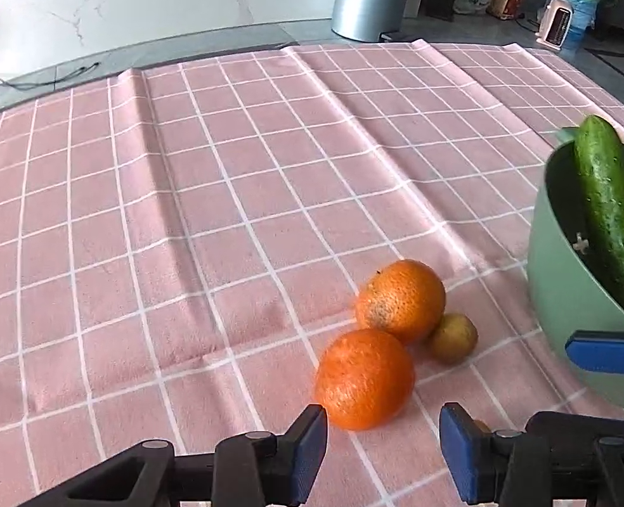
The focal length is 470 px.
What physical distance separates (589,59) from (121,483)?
8.092 feet

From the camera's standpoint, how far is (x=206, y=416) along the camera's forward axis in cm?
21.0

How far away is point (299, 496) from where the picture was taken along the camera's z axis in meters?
0.100

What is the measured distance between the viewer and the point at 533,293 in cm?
24.0

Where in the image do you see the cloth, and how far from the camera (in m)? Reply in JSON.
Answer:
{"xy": [158, 234], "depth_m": 0.283}

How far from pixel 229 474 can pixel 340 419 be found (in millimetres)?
114

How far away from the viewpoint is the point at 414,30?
5.523ft

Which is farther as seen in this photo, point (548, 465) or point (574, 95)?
point (574, 95)

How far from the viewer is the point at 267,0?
4.928ft

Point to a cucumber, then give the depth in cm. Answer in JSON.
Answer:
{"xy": [612, 218], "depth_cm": 23.7}

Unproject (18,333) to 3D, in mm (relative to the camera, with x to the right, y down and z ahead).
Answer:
(-170, 40, 230)

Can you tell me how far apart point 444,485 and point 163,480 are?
6.17 inches

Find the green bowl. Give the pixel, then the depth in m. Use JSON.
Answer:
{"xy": [558, 285], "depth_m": 0.206}

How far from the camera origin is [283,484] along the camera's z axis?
0.098 meters

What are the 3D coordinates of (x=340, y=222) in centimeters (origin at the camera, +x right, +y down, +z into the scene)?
(1.8, -2.0, 30.7)

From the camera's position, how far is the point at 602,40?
2217 millimetres

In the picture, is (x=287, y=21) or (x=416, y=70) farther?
(x=287, y=21)

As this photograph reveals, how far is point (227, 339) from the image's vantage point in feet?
0.783

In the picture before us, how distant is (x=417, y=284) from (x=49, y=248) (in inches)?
8.99

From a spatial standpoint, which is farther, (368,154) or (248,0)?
(248,0)

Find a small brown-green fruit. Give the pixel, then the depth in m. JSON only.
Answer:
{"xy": [453, 339], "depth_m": 0.227}
